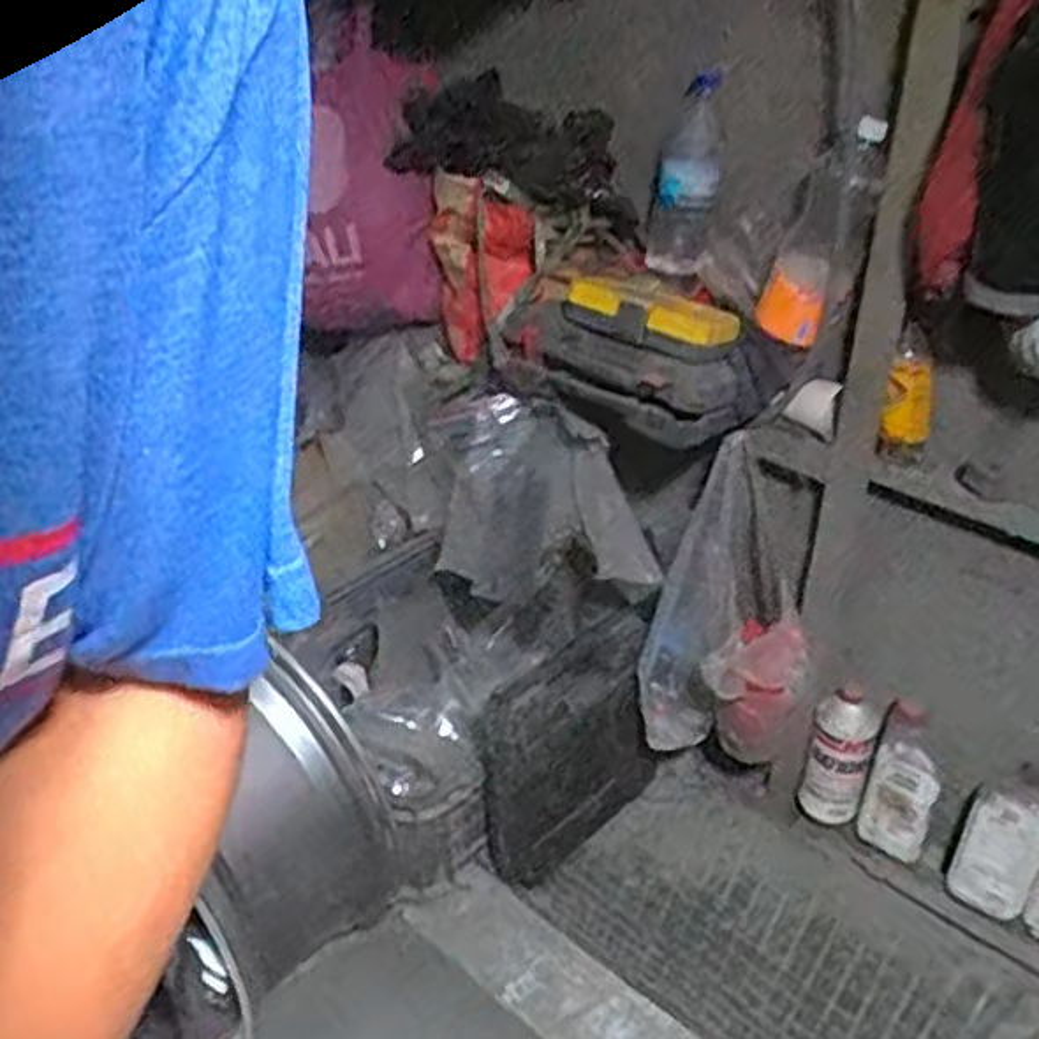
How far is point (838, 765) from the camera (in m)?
1.482
